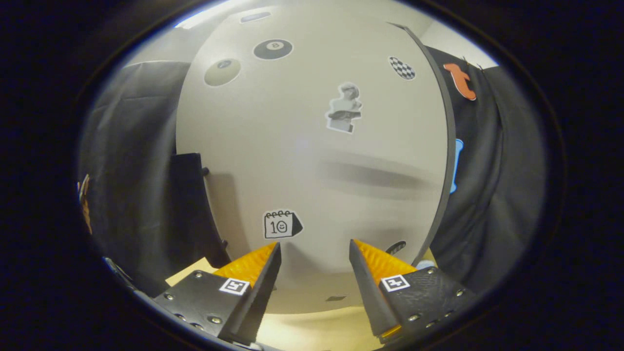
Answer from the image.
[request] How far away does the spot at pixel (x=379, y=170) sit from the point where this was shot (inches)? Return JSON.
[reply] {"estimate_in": 6.1}
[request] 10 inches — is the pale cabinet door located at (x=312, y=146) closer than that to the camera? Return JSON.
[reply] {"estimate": true}
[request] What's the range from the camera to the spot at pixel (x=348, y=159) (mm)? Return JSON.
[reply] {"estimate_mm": 147}
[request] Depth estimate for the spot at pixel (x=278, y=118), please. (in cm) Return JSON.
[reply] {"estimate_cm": 12.8}
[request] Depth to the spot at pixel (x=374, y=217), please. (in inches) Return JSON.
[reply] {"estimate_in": 6.8}
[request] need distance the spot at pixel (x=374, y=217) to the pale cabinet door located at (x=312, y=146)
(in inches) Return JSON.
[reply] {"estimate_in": 4.5}
